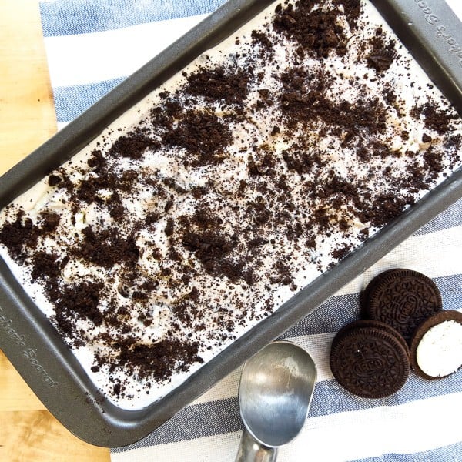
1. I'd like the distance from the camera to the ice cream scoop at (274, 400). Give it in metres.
about 0.459 metres
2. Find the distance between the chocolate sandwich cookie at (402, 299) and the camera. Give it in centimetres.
about 46.0 centimetres
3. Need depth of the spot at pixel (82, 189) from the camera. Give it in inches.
about 16.8 inches
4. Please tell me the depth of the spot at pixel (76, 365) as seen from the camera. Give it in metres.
about 0.420 metres
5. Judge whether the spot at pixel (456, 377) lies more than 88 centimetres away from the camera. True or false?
false
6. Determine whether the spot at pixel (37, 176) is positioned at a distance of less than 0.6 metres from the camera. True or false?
true
